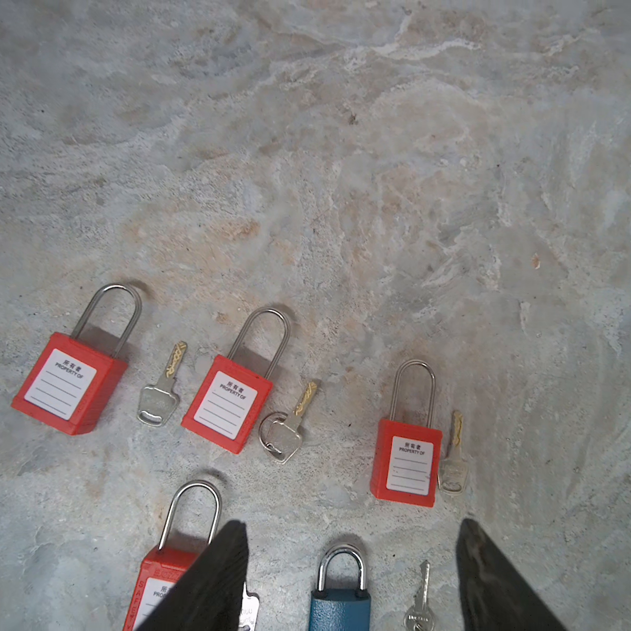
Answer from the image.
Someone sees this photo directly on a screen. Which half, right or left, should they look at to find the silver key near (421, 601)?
right

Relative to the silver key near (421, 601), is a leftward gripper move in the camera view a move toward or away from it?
away from

